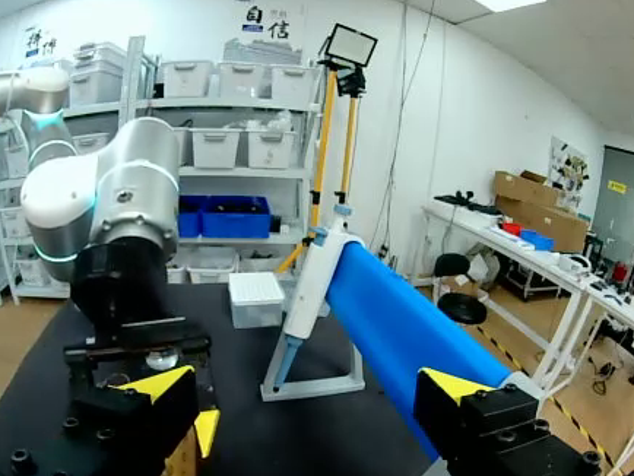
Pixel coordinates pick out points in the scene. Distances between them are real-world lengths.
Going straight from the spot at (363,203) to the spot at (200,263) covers 1.41 m.
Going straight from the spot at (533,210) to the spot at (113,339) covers 3.33 m.
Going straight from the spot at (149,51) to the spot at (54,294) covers 1.94 m.
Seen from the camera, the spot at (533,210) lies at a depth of 2.54 m.
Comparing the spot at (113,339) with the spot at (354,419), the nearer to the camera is the spot at (113,339).
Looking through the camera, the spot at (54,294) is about 1.61 m away.
